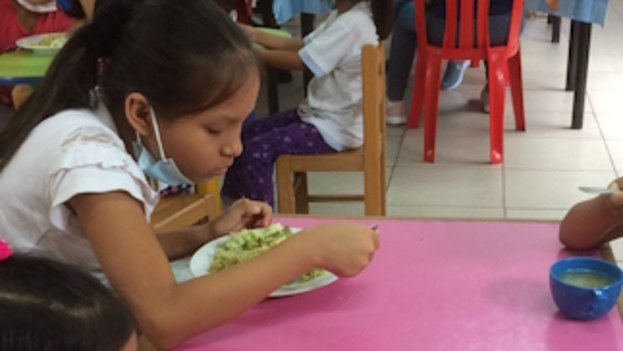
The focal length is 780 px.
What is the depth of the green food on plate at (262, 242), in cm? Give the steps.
Endpoints: (213, 257), (324, 270)
Real size ≈ 16.9 cm
Size in pixels = √((324 − 213)² + (270 − 257)²) = 112 px
Depth = focal length × real size / size in pixels = 780 × 16.9 / 112 = 117.7 cm
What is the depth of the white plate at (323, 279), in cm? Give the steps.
Endpoints: (189, 265), (336, 279)
Real size ≈ 21.8 cm
Size in pixels = √((336 − 189)² + (279 − 265)²) = 148 px
Depth = focal length × real size / size in pixels = 780 × 21.8 / 148 = 114.9 cm
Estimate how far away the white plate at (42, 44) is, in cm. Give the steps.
Endpoints: (16, 44), (66, 42)
Real size ≈ 15.9 cm
Size in pixels = √((66 − 16)² + (44 − 42)²) = 50 px
Depth = focal length × real size / size in pixels = 780 × 15.9 / 50 = 248.0 cm
